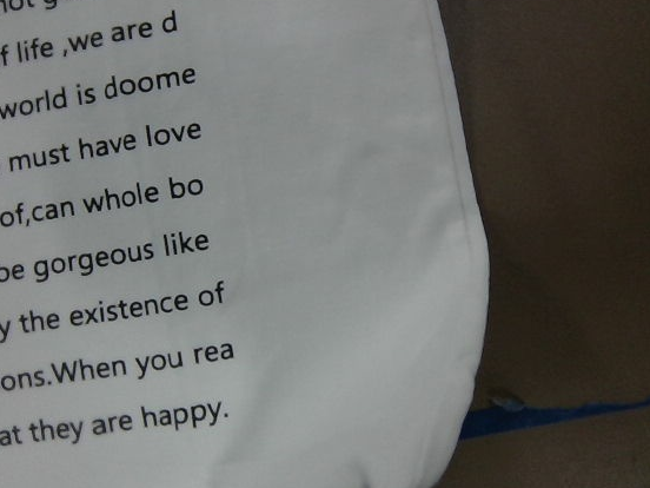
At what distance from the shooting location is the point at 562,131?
20.9 cm

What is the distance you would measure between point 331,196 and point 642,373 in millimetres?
136

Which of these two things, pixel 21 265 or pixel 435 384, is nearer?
pixel 435 384

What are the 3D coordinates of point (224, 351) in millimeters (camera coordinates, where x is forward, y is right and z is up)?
(215, -39, -42)

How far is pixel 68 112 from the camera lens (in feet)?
0.73

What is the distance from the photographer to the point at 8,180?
22.5cm

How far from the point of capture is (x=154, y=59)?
21.9cm

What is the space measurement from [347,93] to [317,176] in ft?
0.11

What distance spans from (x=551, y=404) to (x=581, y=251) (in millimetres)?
60

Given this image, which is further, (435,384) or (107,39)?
(107,39)

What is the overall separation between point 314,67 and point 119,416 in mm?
159

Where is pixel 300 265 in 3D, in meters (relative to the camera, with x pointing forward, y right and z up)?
(0.212, -0.009, -0.008)

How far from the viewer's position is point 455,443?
0.20 m

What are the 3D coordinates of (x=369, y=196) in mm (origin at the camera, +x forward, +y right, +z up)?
(210, 17, 18)

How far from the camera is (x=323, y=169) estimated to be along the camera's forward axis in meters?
0.21

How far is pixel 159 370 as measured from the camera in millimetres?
218

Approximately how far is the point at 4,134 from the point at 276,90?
11.4 centimetres

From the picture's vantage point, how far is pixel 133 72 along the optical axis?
22.0 cm

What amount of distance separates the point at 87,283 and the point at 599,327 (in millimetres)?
202

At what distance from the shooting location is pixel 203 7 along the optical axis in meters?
0.22
